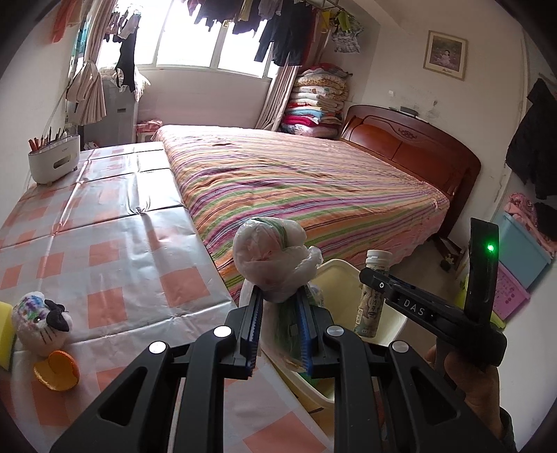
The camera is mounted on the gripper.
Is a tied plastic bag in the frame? yep
